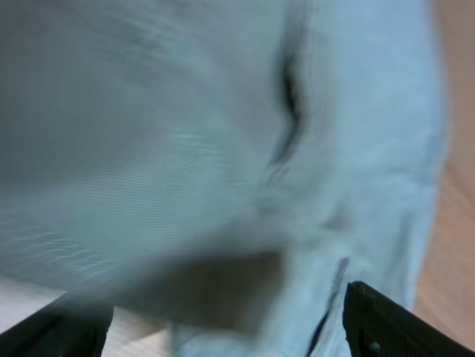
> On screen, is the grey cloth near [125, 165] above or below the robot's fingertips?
Above.
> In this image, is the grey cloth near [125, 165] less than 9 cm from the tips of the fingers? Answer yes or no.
No.
